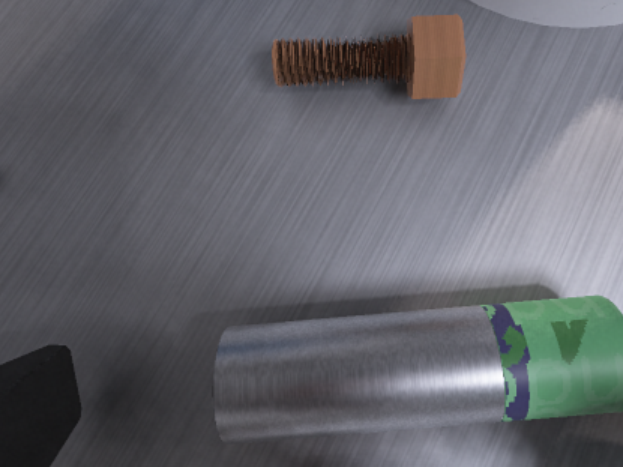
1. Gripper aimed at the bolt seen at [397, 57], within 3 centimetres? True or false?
False.
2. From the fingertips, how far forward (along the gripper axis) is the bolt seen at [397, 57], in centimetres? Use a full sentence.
The gripper's remaining advance to be level with the bolt seen at [397, 57] is 2.6 centimetres.
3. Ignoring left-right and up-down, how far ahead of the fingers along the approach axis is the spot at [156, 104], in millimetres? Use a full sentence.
The gripper's remaining advance to be level with the spot at [156, 104] is 35 millimetres.
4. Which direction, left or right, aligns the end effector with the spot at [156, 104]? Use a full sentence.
Relative to my fingers, the spot at [156, 104] is on my left.
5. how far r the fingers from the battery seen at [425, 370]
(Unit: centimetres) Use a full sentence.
From the end effector fingertips to the battery seen at [425, 370] it is 1.6 centimetres.
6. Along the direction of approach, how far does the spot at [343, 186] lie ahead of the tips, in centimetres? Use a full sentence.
Only counting the approach direction, the spot at [343, 186] is forward of the fingertip plane by 2.5 centimetres.
